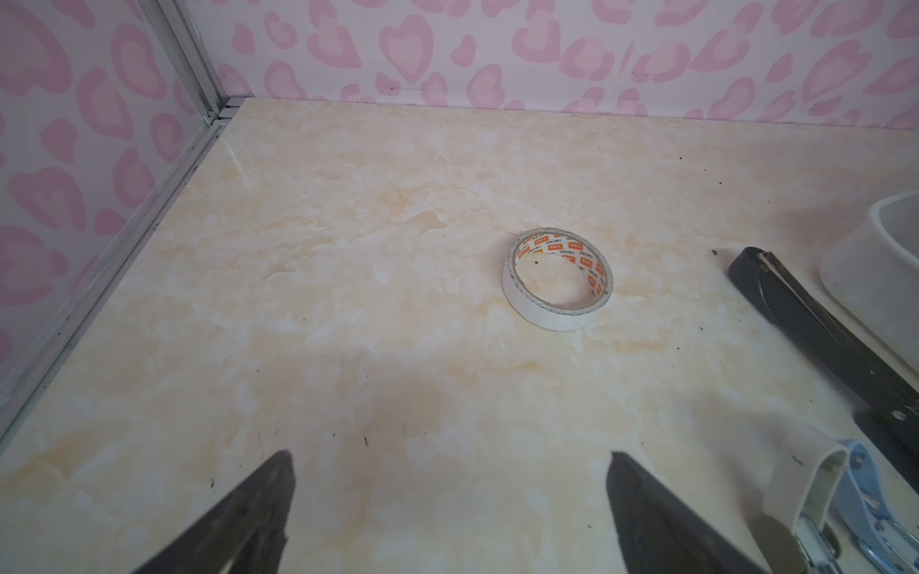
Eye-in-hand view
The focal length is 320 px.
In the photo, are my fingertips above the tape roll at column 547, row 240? no
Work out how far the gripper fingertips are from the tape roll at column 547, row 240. approximately 25.0 cm
